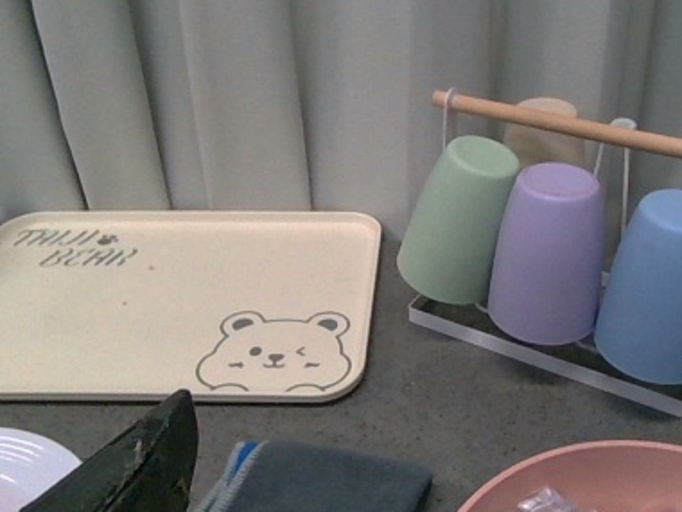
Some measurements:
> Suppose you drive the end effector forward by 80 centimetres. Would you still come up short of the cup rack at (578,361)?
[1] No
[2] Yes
[1]
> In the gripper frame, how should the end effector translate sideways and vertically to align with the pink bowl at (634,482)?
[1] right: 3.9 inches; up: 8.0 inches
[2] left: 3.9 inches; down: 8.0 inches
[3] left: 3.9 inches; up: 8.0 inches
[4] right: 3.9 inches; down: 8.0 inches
[4]
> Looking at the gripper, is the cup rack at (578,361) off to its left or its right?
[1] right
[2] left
[1]
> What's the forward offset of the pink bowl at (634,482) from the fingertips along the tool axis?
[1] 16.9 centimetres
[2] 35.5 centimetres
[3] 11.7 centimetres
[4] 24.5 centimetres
[1]
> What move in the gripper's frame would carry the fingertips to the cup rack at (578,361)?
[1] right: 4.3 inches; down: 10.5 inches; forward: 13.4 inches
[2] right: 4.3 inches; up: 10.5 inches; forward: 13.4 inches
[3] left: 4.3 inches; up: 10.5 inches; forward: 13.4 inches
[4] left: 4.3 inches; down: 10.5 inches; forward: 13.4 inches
[1]
